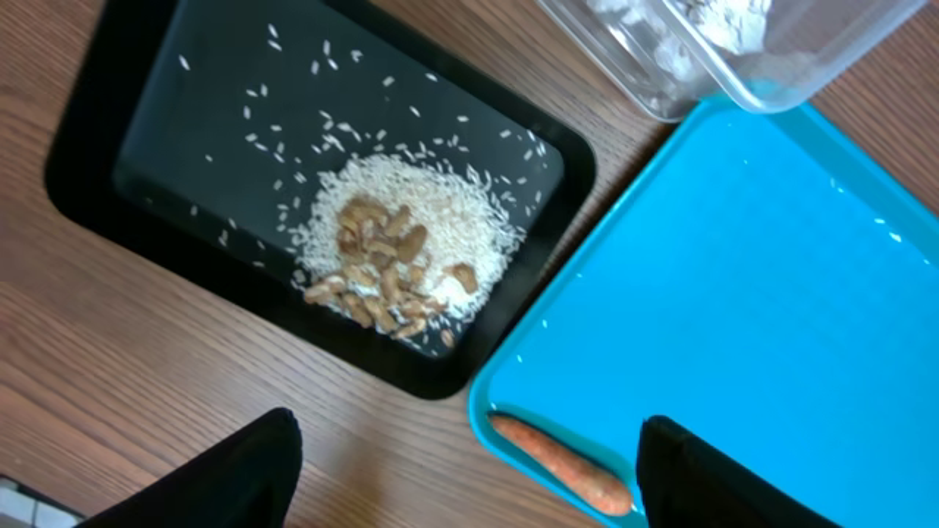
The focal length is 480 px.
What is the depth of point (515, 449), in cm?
34.3
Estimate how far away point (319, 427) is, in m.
0.350
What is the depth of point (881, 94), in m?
0.297
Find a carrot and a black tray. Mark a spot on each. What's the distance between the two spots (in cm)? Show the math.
Carrot: pixel (589, 478), depth ≈ 33.9 cm
Black tray: pixel (151, 156), depth ≈ 29.8 cm
Difference across the image ≈ 36.1 cm
Depth difference = 33.9 - 29.8 = 4.1 cm
Straight-line distance = √(difference across the image² + depth difference²) = √(36.1² + 4.1²) = 36.3 cm
